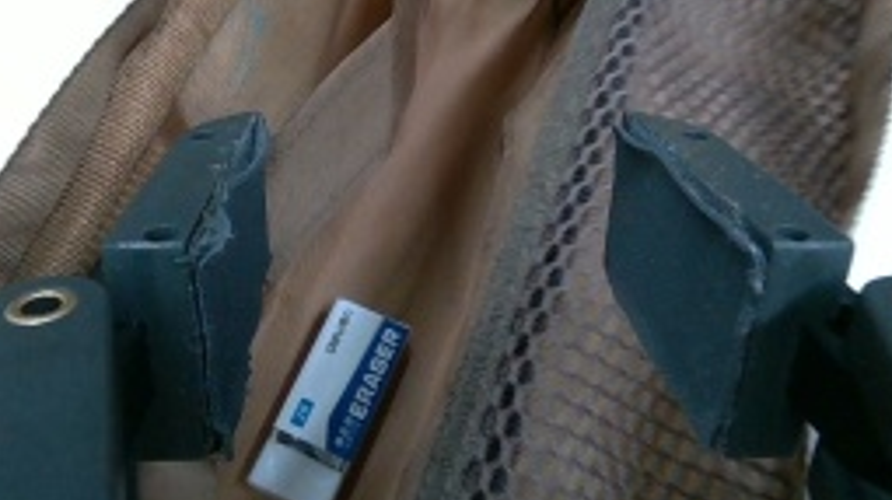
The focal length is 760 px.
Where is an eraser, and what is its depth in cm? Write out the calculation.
Position in the image: (334, 407)
Endpoints: (292, 390), (368, 426)
Span in pixels = √((368 − 292)² + (426 − 390)²) = 84 px
True span ≈ 1.7 cm
Distance = focal length × true span / span in pixels = 760 × 1.7 / 84 = 15.4 cm
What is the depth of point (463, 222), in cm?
18.8
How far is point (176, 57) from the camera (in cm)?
9.6
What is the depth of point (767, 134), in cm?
13.6
